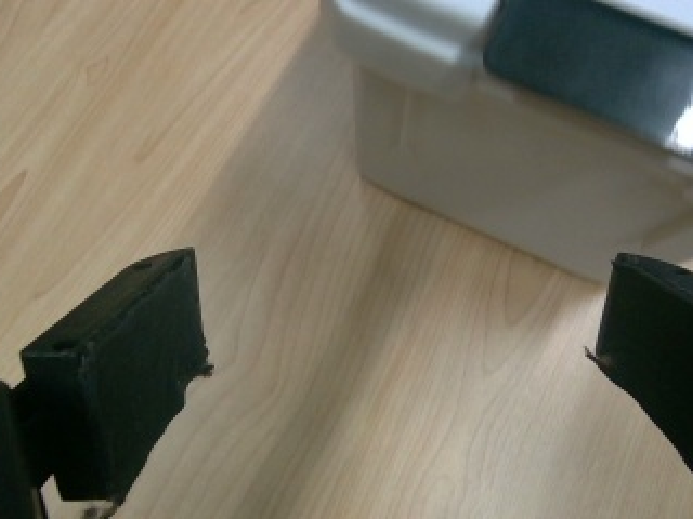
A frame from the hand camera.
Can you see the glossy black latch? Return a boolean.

True

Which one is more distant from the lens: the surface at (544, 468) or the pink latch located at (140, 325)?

I can't answer that: there isn't a pink latch in the photo.

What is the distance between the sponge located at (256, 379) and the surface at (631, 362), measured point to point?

This image doesn't seem to have a sponge in it.

